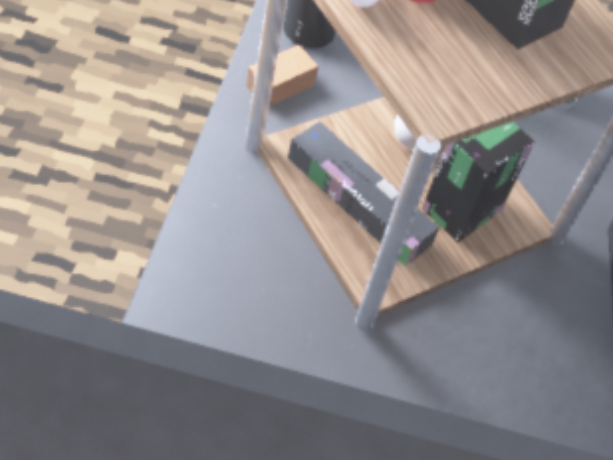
Question: Let me know the depth of the box located at (356, 187). (in cm)
Answer: about 117 cm

Question: If you measured straight from the box located at (356, 187) to the spot at (276, 80) with a ruler, what would you get? (in cm)
Answer: about 18 cm

Question: I wonder if the spot at (276, 80) is further away from the camera than the spot at (393, 46).
Answer: yes

Question: How far back from the lens is the spot at (572, 104)? (in cm)
Answer: about 134 cm

Question: How much distance separates the camera from the spot at (229, 246)? (in cm)
Answer: about 116 cm

Question: Camera-to-spot at (381, 108) range? (in cm)
Answer: about 129 cm

Question: What depth does the camera see the spot at (300, 211) at? (in cm)
Answer: about 118 cm

Question: From the camera, how far is the spot at (494, 272)? (in cm)
Answer: about 119 cm

